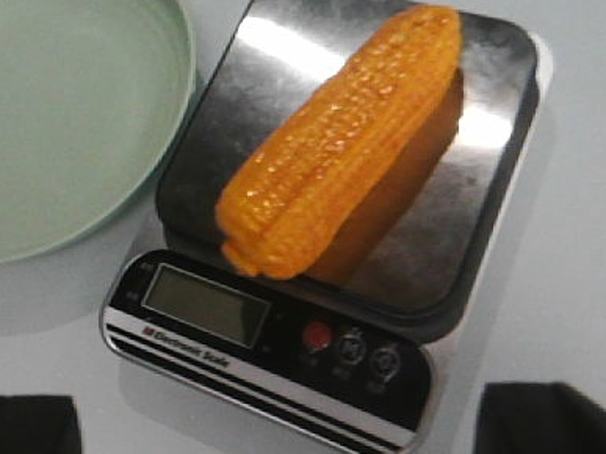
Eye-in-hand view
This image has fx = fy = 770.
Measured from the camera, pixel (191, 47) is fifteen inches away.
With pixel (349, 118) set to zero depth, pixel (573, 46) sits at three inches.
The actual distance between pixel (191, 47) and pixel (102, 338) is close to six inches.
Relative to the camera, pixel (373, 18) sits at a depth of fourteen inches.
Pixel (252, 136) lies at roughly thirteen inches from the camera.
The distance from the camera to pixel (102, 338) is thirteen inches.
